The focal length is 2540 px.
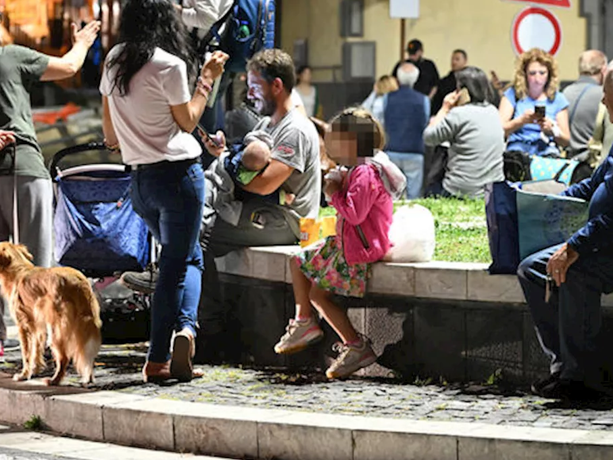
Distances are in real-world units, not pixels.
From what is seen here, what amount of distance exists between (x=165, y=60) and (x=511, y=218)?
6.35 ft

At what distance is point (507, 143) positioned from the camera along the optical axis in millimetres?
21691

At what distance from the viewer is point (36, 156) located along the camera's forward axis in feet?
47.1

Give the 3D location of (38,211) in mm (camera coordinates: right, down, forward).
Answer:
(-1512, -105, 14352)

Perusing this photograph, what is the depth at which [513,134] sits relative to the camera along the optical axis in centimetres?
2159

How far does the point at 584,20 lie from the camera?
38.8 m

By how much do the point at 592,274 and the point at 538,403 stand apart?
66 centimetres

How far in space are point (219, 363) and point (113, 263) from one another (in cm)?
84

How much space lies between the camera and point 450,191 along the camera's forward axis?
22.5 metres

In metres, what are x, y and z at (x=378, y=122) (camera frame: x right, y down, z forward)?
(0.38, -0.56, 13.33)

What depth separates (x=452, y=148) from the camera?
2235 centimetres

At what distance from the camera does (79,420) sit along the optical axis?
12.2m

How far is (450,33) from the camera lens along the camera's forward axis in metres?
39.6

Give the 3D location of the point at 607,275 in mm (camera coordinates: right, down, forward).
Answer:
(1418, 215, 11996)

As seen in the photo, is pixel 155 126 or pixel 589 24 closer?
pixel 155 126

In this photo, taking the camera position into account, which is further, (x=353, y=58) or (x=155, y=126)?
(x=353, y=58)

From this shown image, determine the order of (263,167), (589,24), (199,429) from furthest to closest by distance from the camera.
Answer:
1. (589,24)
2. (263,167)
3. (199,429)

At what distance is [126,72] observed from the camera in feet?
42.4

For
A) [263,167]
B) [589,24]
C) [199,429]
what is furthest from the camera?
[589,24]

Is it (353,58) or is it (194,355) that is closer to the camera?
(194,355)

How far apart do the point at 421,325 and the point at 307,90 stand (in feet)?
80.8

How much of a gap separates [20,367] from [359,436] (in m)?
3.65

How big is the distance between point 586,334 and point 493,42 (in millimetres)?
27778
